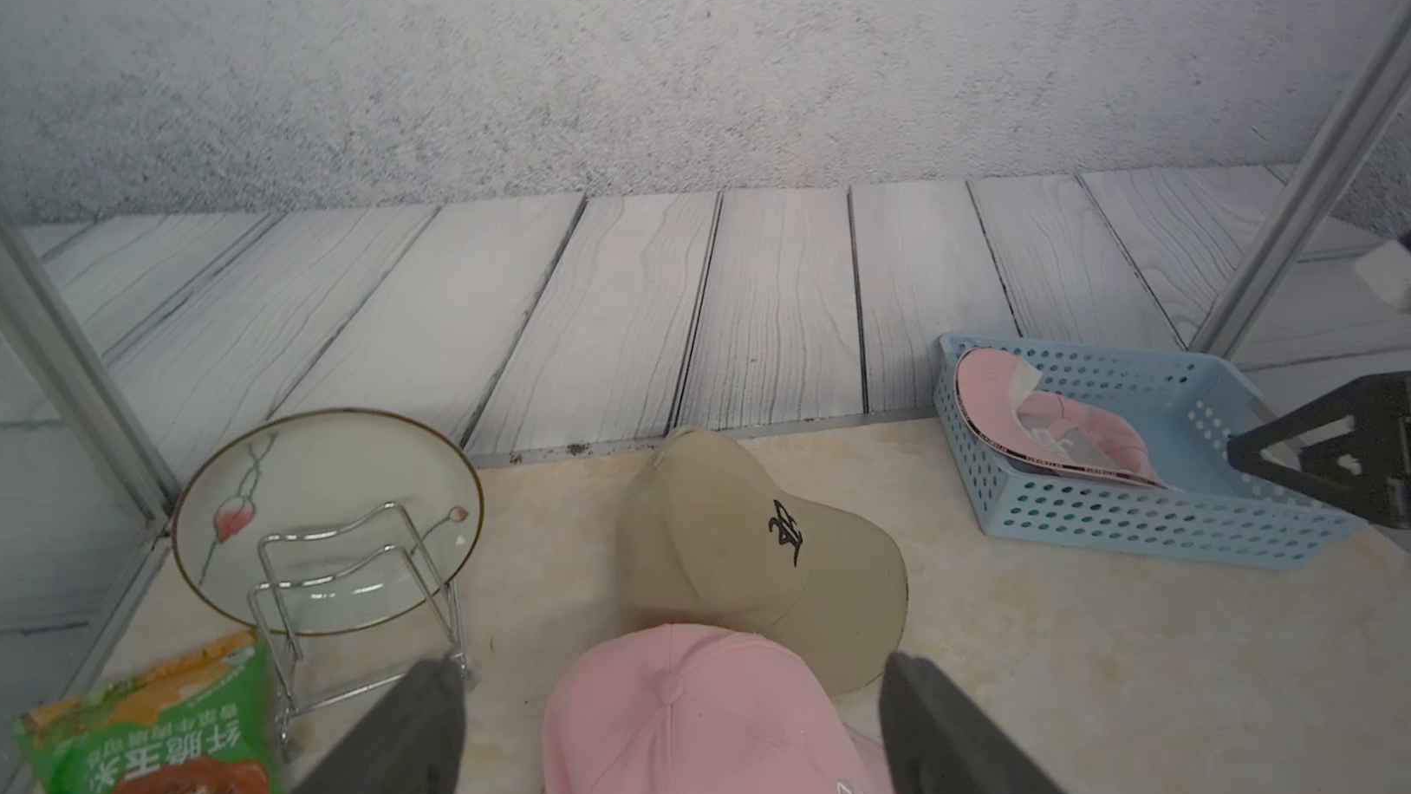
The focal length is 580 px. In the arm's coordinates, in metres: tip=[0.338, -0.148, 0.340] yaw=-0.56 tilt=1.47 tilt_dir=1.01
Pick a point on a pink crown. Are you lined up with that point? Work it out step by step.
Pink crown: pixel (703, 728)
Spot straight below the gripper: below the picture
Gap right in the picture ≈ 0.033 m
Gap up in the picture ≈ 0.098 m
Picture right, in the arm's axes = (cos(yaw), sin(yaw)) = (cos(-0.56), sin(-0.56)) = (0.847, -0.531)
Picture up, in the arm's axes = (-sin(yaw), cos(yaw)) = (0.531, 0.847)
Move = gap right × picture right + gap up × picture up = 0.033 × (0.847, -0.531) + 0.098 × (0.531, 0.847) = (0.080, 0.065) m
Goal = tip + move = (0.338, -0.148) + (0.080, 0.065) = (0.418, -0.083) m
Distance to move = √(0.080² + 0.065²) = 0.103 m
Lined up (within 0.02 m)? 0.103 ≥ 0.02, so no
